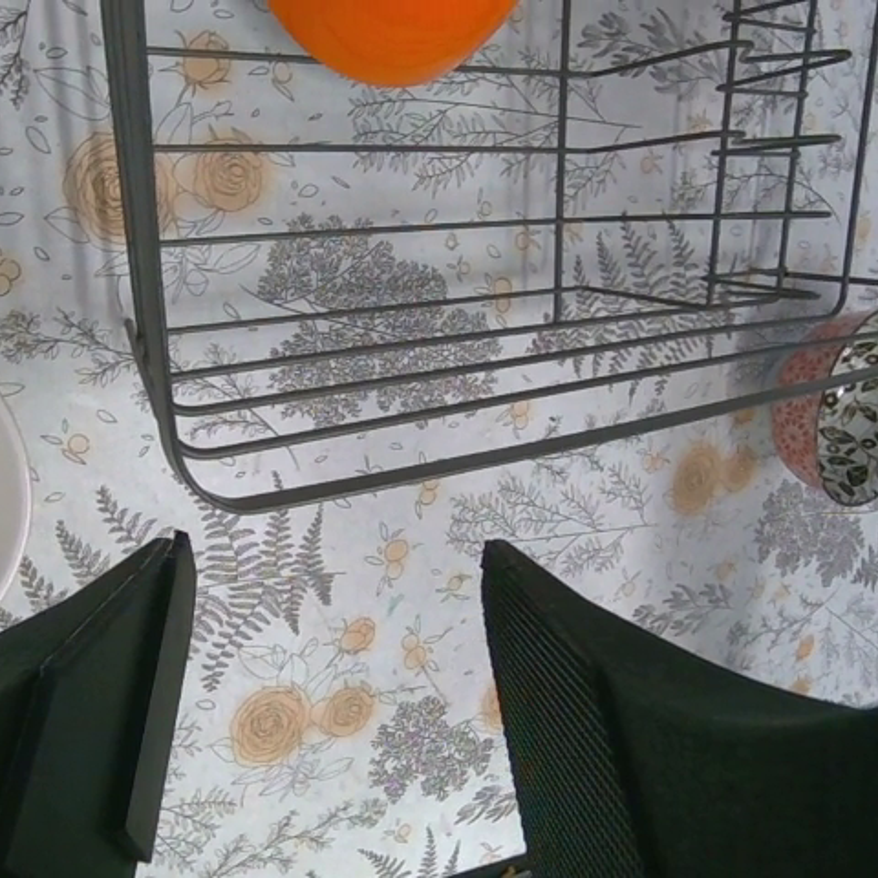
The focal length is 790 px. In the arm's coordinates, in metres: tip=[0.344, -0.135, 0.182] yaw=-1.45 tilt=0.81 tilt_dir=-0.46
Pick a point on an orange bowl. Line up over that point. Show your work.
Orange bowl: at (386, 41)
Going straight down, the gripper lands at: (109, 408)
Error right in the image ≈ 0.087 m
Error up in the image ≈ 0.125 m
Image right, in the arm's axes = (cos(yaw), sin(yaw)) = (cos(-1.45), sin(-1.45)) = (0.121, -0.993)
Image up, in the arm's axes = (-sin(yaw), cos(yaw)) = (0.993, 0.121)
Move = error right × image right + error up × image up = 0.087 × (0.121, -0.993) + 0.125 × (0.993, 0.121) = (0.135, -0.071) m
Target = tip + move = (0.344, -0.135) + (0.135, -0.071) = (0.479, -0.206) m
Length of the move = √(0.135² + (-0.071)²) = 0.153 m
Lined up already (within 0.02 m)? 0.153 ≥ 0.02, so no
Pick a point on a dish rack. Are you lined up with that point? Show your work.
Dish rack: at (622, 333)
Going straight down, the gripper lands at: (109, 408)
Error right in the image ≈ 0.268 m
Error up in the image ≈ 0.018 m
Image right, in the arm's axes = (cos(yaw), sin(yaw)) = (cos(-1.45), sin(-1.45)) = (0.121, -0.993)
Image up, in the arm's axes = (-sin(yaw), cos(yaw)) = (0.993, 0.121)
Move = error right × image right + error up × image up = 0.268 × (0.121, -0.993) + 0.018 × (0.993, 0.121) = (0.050, -0.264) m
Target = tip + move = (0.344, -0.135) + (0.050, -0.264) = (0.394, -0.399) m
Length of the move = √(0.050² + (-0.264)²) = 0.269 m
Lined up (within 0.02 m)? 0.269 ≥ 0.02, so no
